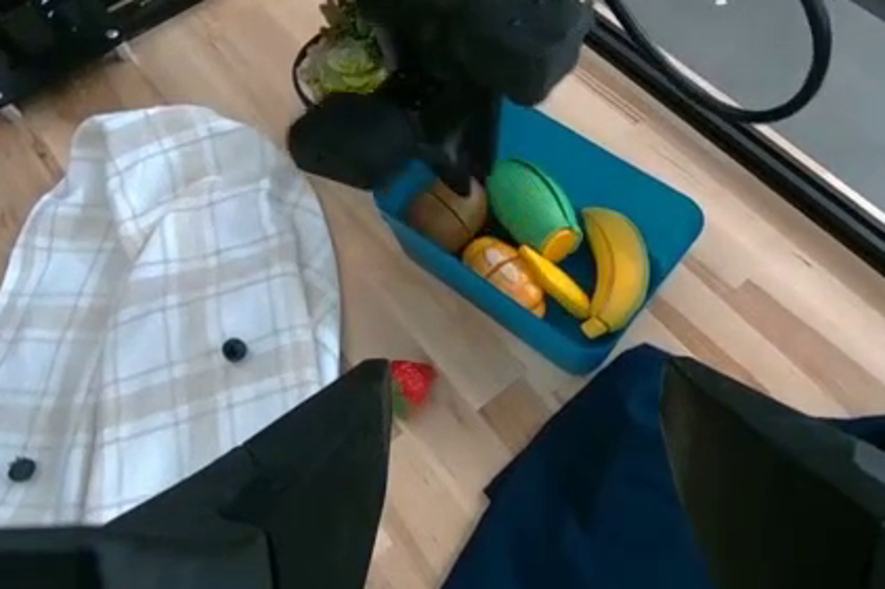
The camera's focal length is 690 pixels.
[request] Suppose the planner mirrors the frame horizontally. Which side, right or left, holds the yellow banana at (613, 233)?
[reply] Left
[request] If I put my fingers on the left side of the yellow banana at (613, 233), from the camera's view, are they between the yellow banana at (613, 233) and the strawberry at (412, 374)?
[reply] Yes
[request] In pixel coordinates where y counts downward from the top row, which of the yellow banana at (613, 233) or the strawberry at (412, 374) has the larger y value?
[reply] The strawberry
